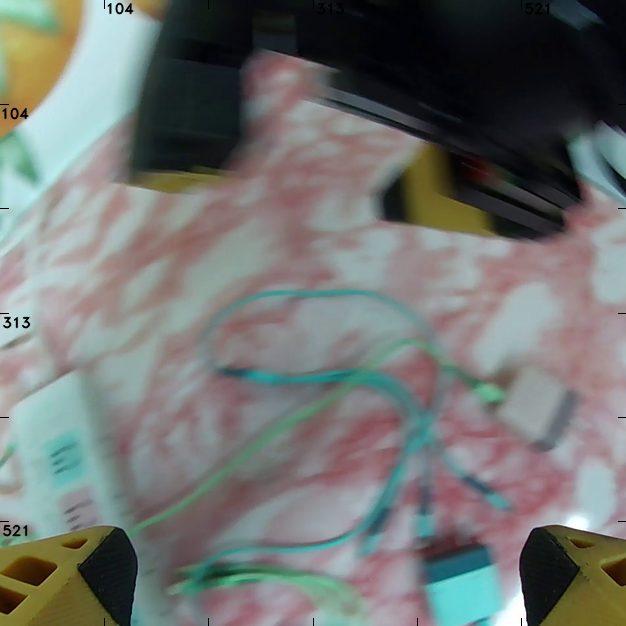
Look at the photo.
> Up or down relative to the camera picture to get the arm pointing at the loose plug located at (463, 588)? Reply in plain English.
For the jaws to point directly at the loose plug located at (463, 588), the camera frame direction is down.
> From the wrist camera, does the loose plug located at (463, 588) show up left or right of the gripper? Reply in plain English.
The loose plug located at (463, 588) is positioned to the gripper's right.
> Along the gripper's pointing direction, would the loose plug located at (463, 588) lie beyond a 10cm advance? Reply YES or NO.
NO
